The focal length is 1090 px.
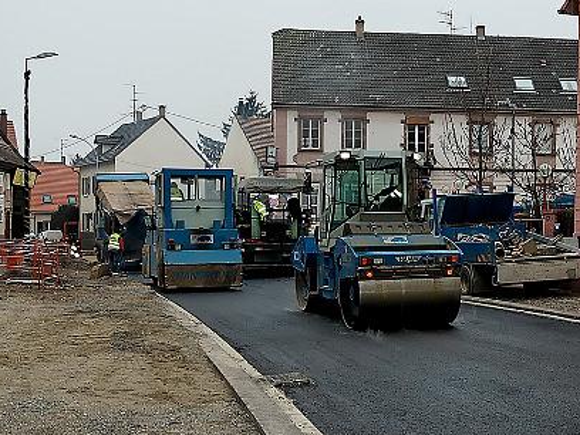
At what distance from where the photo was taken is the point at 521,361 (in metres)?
11.9

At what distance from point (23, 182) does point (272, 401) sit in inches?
1316

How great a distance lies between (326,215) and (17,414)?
10550mm

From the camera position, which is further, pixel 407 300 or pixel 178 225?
pixel 178 225

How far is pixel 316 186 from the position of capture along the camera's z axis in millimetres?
19221

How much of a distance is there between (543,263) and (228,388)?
42.5 feet

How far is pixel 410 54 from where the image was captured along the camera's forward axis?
5559 centimetres

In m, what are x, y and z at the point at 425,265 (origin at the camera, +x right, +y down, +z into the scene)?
(1.96, 0.69, 15.65)

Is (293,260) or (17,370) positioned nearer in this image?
(17,370)

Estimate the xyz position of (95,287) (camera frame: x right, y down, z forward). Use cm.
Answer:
(-489, 178, 2786)

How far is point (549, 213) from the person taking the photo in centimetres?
3286

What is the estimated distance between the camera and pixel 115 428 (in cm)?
797

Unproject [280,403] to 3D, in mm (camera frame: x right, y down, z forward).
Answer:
(-78, 1583, 9288)

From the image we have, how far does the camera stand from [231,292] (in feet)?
87.1

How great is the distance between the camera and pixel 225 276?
27.1 metres

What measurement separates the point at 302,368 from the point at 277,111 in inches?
1636

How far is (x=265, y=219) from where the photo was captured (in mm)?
35785

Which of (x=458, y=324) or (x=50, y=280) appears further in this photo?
(x=50, y=280)

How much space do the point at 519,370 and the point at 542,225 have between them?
22131mm

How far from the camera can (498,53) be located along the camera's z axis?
56.8 meters

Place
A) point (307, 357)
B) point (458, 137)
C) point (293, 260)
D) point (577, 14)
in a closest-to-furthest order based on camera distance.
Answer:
point (307, 357), point (293, 260), point (577, 14), point (458, 137)

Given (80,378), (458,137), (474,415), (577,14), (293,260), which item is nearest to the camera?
(474,415)

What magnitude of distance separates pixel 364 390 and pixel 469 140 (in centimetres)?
4147
